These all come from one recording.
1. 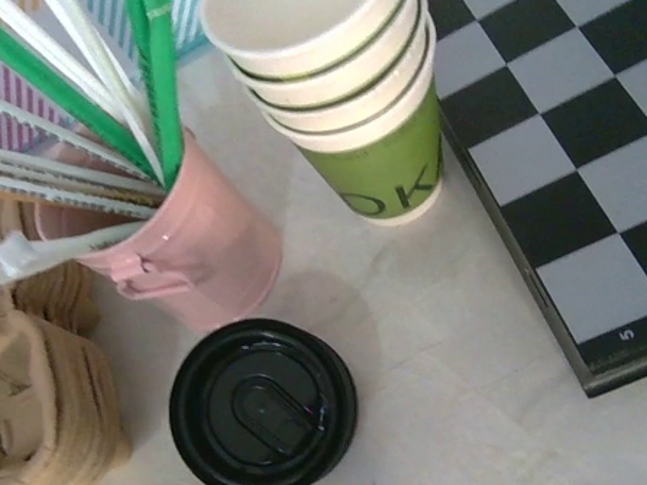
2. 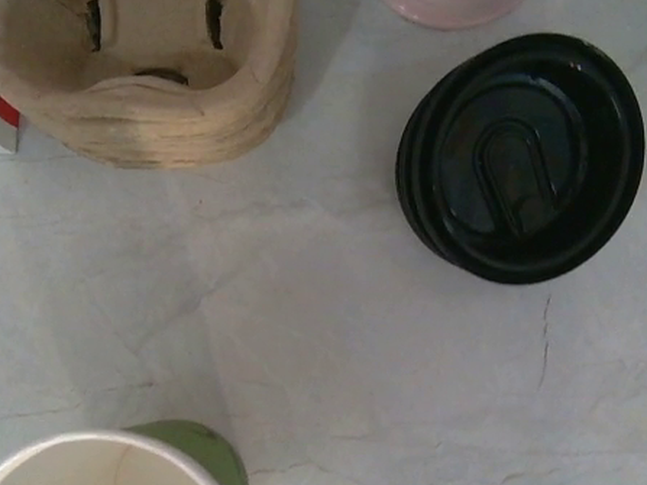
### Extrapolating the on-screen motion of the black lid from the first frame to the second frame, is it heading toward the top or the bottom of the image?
The top

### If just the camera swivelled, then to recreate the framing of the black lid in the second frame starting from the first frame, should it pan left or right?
Left

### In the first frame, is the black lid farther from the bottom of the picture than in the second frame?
No

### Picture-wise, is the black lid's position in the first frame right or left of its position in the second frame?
Left

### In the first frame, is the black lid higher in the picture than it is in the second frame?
No

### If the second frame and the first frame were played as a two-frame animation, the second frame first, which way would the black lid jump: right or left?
Left

